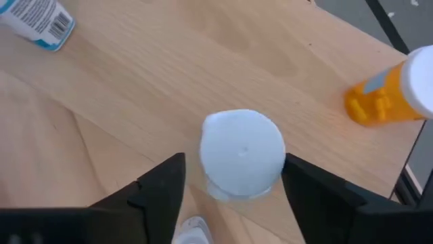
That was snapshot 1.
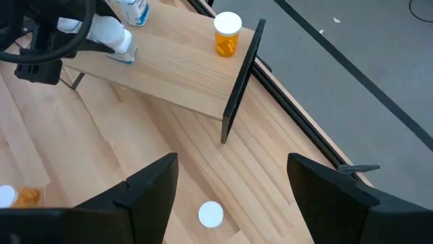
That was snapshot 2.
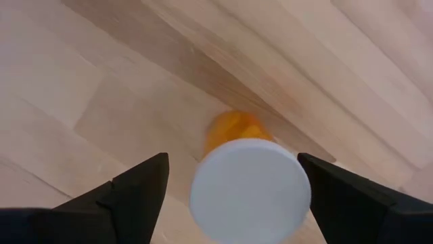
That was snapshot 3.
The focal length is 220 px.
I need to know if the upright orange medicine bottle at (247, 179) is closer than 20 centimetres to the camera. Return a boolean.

true

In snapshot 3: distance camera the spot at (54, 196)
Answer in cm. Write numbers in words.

sixteen centimetres

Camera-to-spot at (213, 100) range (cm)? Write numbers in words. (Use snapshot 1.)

nineteen centimetres

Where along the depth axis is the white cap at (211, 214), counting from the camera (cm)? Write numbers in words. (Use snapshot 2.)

thirty-nine centimetres

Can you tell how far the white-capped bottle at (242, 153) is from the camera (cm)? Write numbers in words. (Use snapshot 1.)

ten centimetres

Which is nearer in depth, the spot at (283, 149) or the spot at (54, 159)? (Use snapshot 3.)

the spot at (283, 149)

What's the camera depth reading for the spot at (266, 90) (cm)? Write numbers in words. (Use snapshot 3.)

thirteen centimetres

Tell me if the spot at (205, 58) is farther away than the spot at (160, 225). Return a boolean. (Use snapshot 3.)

false

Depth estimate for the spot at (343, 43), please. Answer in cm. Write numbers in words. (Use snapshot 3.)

thirteen centimetres

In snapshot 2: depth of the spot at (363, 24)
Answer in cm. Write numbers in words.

one hundred seventy centimetres

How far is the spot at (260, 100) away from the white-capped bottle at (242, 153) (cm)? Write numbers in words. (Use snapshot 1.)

ten centimetres

